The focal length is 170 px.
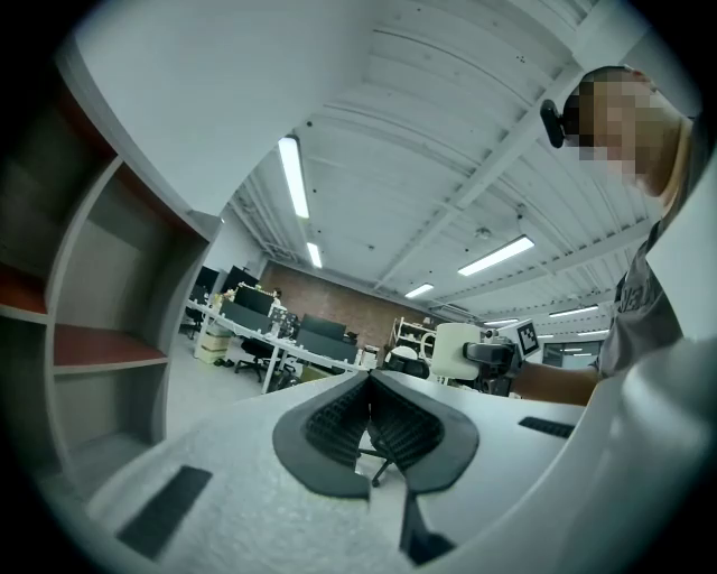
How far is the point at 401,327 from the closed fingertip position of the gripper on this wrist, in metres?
4.949

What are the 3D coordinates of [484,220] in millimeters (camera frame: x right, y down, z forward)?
(1565, -852, 1804)

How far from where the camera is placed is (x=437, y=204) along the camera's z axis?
188.1cm

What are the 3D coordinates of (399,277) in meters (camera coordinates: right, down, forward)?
(1.006, -0.254, 4.459)

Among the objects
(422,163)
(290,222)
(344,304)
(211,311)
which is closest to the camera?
(422,163)

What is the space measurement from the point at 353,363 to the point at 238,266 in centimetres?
406.6

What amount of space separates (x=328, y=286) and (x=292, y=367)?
7.680 ft

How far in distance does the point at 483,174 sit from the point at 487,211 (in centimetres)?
67.9

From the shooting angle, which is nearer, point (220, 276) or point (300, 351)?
point (300, 351)

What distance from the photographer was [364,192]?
2068 mm

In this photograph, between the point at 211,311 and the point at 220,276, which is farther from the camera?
the point at 220,276

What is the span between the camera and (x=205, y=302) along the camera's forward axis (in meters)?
2.086

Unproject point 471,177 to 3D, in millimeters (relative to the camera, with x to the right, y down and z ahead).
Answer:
(1080, -1083, 1332)

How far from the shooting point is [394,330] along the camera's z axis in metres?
4.768

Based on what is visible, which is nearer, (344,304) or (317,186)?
(317,186)

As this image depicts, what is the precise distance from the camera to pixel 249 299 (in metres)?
2.195

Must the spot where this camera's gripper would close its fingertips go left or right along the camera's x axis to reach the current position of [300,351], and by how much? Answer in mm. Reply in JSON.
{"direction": "left", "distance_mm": 789}

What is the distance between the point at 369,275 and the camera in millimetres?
4593

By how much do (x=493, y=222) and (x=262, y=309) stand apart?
10.911ft

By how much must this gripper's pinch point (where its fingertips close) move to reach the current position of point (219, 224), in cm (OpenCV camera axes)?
(-32.2, -19.0, 18.5)

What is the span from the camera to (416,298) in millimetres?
4873

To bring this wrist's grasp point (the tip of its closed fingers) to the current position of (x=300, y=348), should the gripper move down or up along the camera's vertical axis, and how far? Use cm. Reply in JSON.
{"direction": "down", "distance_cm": 75.4}

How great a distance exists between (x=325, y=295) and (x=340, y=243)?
5.433ft

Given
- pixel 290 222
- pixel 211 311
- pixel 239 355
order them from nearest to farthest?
pixel 211 311, pixel 239 355, pixel 290 222

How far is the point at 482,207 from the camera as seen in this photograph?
1.648 meters

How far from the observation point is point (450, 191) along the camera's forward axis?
5.327ft

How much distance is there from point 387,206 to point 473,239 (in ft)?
4.481
